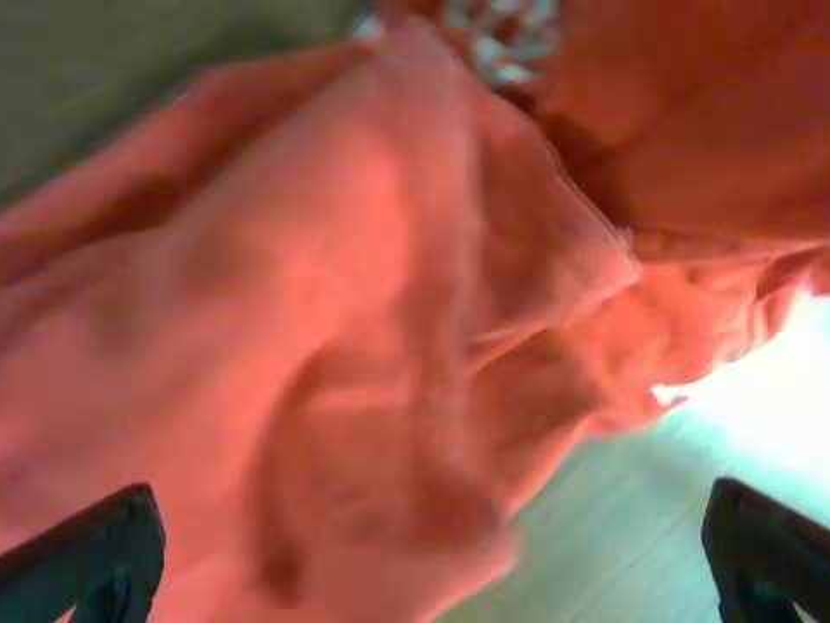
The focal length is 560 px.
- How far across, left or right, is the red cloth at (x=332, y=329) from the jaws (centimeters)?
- 3.0 cm left
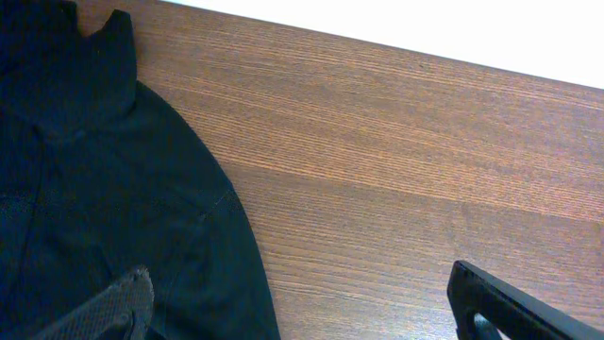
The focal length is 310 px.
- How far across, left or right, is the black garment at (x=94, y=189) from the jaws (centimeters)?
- 17.4 cm left
